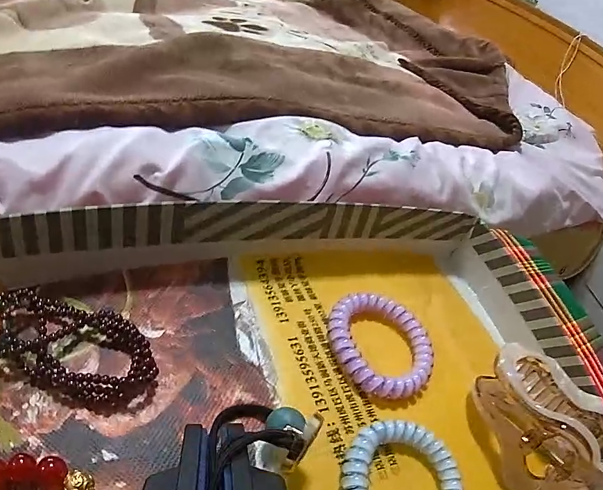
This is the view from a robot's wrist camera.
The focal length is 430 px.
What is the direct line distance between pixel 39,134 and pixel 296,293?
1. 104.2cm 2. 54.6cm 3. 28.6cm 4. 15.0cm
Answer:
3.
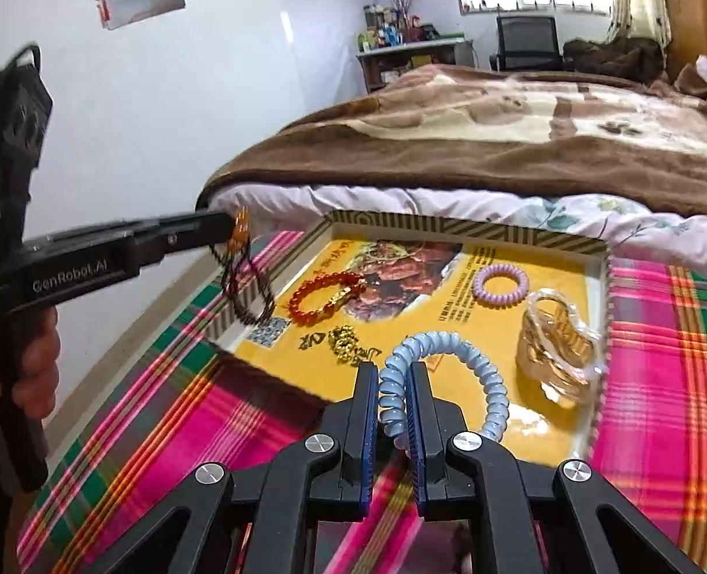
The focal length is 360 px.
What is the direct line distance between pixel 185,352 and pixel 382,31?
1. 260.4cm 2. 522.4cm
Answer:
1.
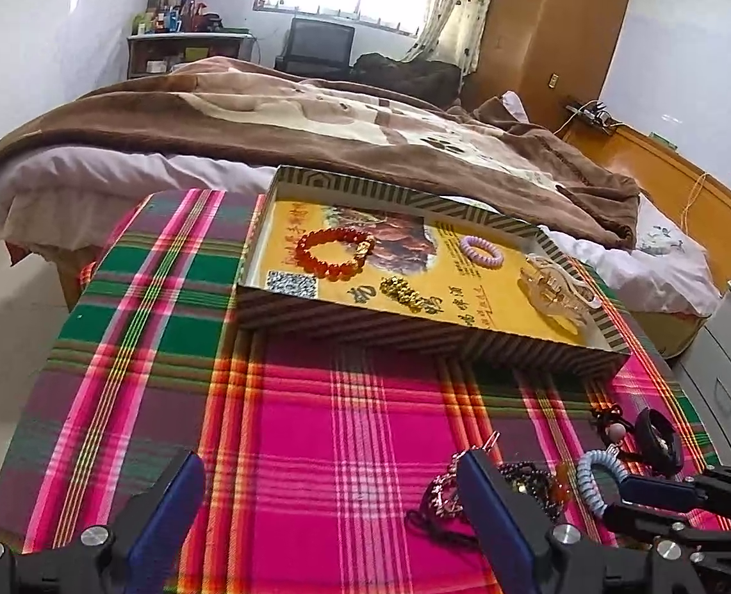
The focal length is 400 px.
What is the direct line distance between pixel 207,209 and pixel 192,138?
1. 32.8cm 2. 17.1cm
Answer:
1.
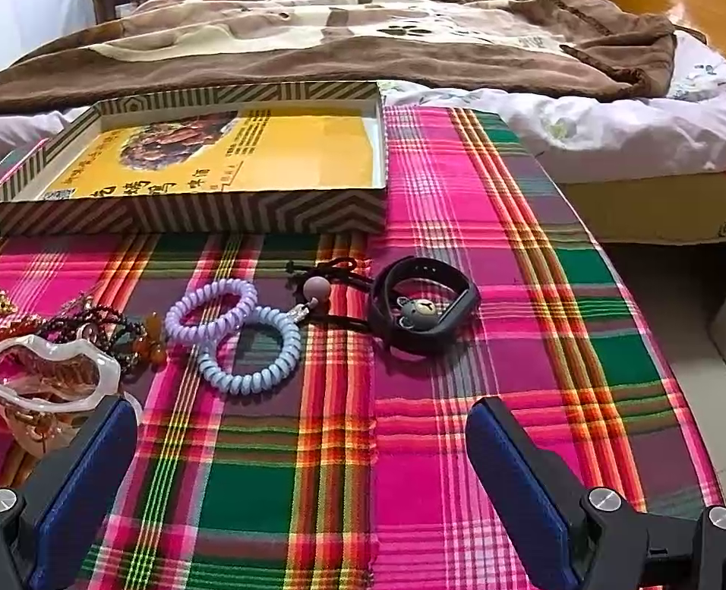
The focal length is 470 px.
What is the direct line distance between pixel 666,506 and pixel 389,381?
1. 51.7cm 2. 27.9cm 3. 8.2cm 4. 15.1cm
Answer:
4.
